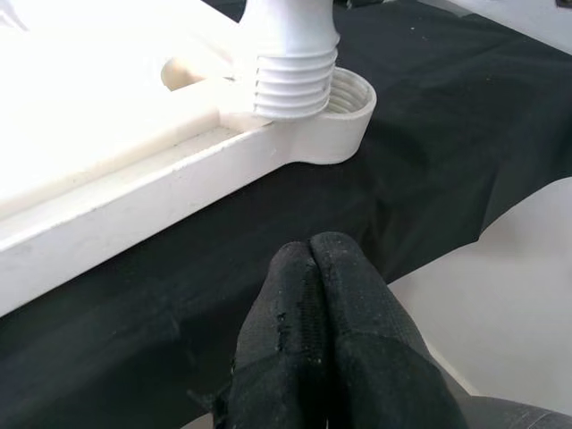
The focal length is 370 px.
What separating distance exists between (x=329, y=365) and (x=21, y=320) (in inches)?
6.31

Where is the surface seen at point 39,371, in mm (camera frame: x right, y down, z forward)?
(-105, 67, 151)

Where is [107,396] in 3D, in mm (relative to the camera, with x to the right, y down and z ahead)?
(-82, 84, 162)

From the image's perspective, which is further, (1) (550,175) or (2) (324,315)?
(1) (550,175)

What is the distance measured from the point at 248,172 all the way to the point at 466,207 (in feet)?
0.623

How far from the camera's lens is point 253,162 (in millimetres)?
209

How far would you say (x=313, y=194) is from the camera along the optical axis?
0.745 feet

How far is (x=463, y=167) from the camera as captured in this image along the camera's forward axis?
27.4 cm

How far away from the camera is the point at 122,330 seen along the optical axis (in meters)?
0.165

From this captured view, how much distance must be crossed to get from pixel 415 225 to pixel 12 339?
0.242 meters

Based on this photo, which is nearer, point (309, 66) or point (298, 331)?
point (298, 331)

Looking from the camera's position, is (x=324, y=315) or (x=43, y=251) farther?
(x=43, y=251)

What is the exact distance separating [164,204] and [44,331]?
0.248 feet

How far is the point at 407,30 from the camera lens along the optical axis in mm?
405

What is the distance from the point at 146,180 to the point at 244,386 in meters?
0.128

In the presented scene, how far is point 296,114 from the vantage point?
0.634 ft

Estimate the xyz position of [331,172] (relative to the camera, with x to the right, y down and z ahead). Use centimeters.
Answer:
(2.6, -2.5, 24.1)

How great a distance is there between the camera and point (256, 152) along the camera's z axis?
0.205 metres

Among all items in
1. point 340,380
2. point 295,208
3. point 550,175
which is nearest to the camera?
point 340,380

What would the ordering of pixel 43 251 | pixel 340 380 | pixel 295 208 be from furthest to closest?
pixel 295 208
pixel 43 251
pixel 340 380

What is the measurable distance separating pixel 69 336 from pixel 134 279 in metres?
0.036

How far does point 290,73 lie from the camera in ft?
0.575

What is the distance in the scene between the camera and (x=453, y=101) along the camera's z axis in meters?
0.312
